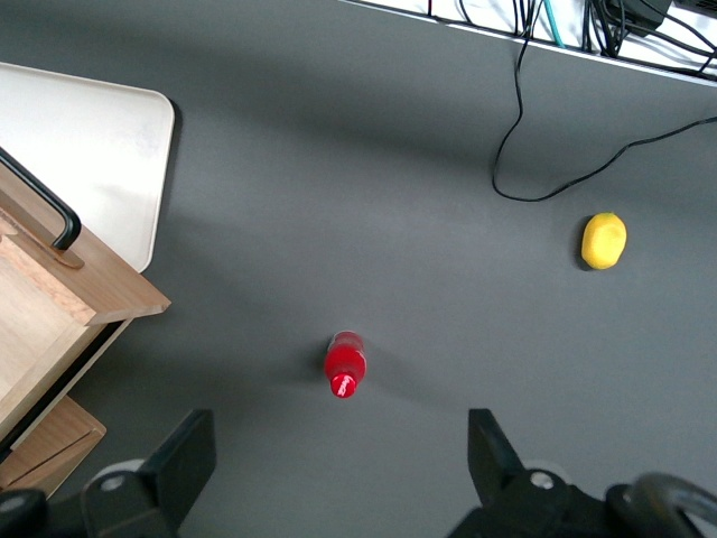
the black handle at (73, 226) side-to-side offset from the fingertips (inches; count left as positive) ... 9.5
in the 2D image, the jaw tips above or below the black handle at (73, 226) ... below
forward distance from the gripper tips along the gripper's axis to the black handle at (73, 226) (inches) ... 8.8
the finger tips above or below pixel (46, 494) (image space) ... above
